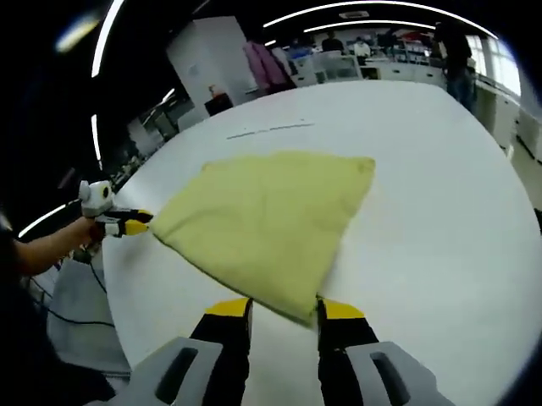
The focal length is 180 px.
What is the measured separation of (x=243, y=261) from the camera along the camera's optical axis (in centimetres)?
17.0

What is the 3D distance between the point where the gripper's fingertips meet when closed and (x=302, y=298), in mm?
9

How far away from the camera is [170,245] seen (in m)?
0.25

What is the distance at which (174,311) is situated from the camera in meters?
0.17

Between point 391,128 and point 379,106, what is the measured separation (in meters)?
0.15

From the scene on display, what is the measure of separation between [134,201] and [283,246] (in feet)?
2.50

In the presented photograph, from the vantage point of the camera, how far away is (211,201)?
263 millimetres

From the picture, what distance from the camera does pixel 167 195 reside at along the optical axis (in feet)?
1.35

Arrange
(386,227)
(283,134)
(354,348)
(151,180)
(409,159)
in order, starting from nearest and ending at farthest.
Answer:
(354,348)
(386,227)
(409,159)
(283,134)
(151,180)

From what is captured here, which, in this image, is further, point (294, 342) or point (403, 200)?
point (403, 200)

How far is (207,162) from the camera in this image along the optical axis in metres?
0.41

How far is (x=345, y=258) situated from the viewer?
5.80 inches

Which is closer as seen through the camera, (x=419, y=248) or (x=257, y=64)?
(x=419, y=248)

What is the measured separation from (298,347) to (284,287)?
0.05 m

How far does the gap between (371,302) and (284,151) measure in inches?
10.28

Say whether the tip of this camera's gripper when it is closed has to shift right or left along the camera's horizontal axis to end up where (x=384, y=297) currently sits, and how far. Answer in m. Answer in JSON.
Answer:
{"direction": "right", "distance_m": 0.069}

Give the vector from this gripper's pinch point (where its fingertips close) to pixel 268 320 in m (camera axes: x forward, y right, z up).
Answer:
(0.005, -0.022, -0.031)

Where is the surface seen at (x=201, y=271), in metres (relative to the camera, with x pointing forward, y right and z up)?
(0.193, -0.096, -0.065)

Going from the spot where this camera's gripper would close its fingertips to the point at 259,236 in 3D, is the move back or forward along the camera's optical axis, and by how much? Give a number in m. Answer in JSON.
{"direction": "forward", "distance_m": 0.057}

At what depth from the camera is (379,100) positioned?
1.210ft

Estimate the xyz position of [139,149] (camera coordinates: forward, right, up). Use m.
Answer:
(3.622, -4.017, 1.946)

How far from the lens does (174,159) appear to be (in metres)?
0.69

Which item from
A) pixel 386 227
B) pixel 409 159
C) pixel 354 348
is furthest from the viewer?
pixel 409 159

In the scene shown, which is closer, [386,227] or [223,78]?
[386,227]

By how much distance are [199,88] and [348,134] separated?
10.642 ft

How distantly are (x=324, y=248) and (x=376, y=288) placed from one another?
0.189ft

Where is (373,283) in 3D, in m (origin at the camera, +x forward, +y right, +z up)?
(0.123, 0.073, -0.053)
